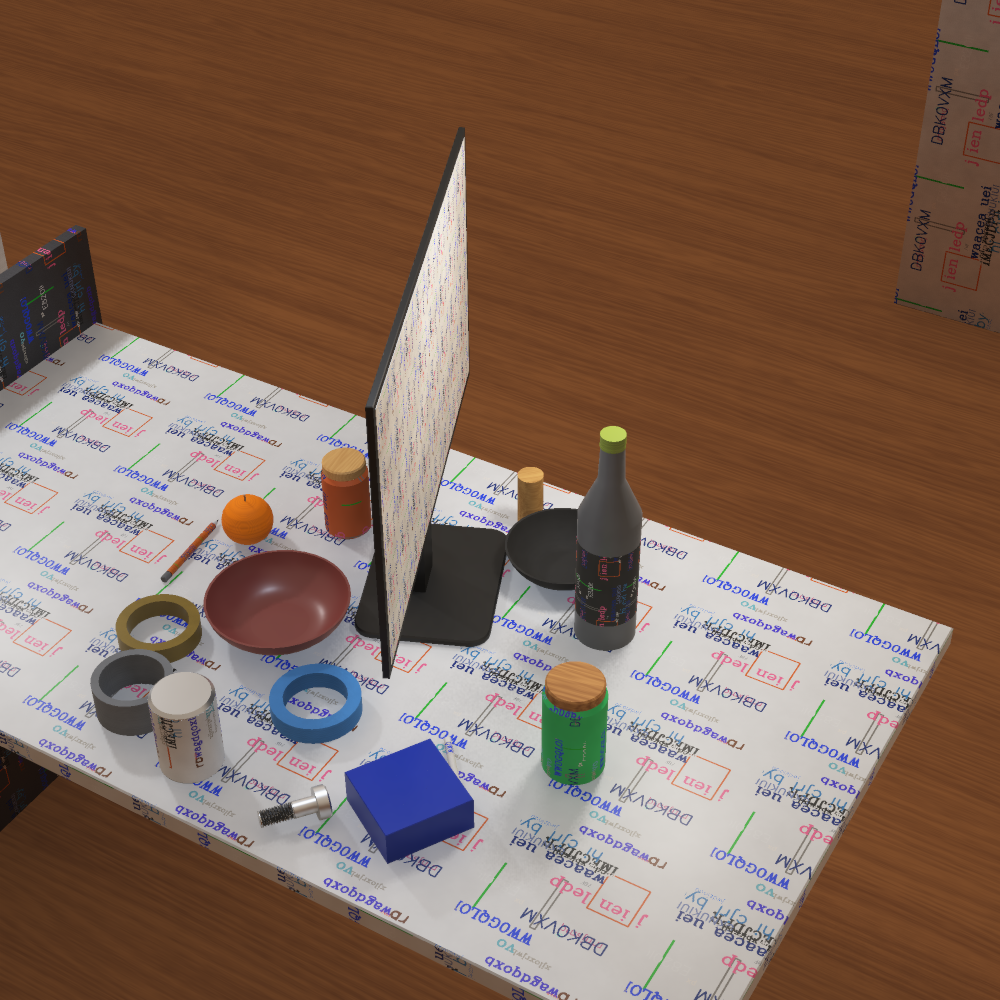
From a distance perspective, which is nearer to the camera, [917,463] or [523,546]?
[523,546]

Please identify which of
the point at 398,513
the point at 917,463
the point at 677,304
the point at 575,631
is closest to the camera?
the point at 398,513

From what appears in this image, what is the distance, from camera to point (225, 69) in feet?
17.058

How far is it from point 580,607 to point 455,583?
187 millimetres

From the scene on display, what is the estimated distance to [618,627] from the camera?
2.125 meters

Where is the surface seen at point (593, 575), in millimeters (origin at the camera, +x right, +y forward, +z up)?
(110, 2075, -89)

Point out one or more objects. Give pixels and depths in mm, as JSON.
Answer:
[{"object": "can", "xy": [186, 727], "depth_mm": 1920}]

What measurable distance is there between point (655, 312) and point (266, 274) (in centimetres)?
95.5

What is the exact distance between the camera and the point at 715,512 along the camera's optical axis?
357.4 cm

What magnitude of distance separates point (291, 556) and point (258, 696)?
0.214 metres

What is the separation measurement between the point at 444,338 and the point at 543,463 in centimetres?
158.4

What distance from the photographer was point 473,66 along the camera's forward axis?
5207 millimetres

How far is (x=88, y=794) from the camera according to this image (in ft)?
9.813

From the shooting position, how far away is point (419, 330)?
6.369 ft

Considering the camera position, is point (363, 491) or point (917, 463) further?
point (917, 463)

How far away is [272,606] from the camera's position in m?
2.205

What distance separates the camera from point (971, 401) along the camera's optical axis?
12.698ft

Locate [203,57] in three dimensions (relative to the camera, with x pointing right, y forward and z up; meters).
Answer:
(-0.887, 5.265, 1.324)
